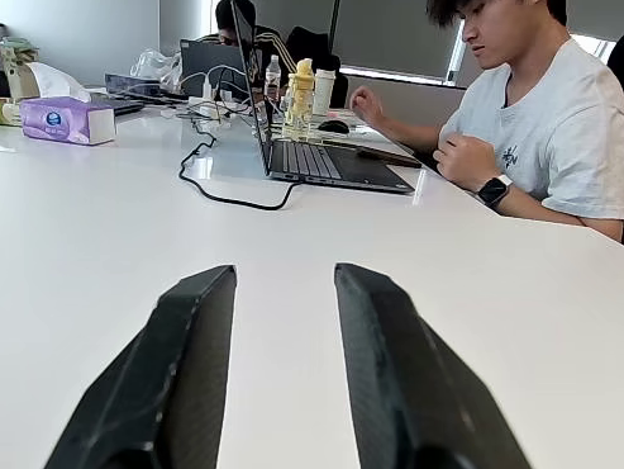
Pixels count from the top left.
Which is further off, the point at (567, 43) or the point at (167, 184)? Reply in plain English.
The point at (567, 43), by depth.
At what distance from the camera does the point at (413, 331) appear in meters? Reply in plain English.
Estimated at 0.067 metres.
Less than 0.04 metres from the camera: is that where the point at (368, 275) is? True or false?
false
how far between the point at (319, 157) and the point at (167, 184)
Report lengths in meters. Reply in plain English.
Straight line: 0.381 metres.
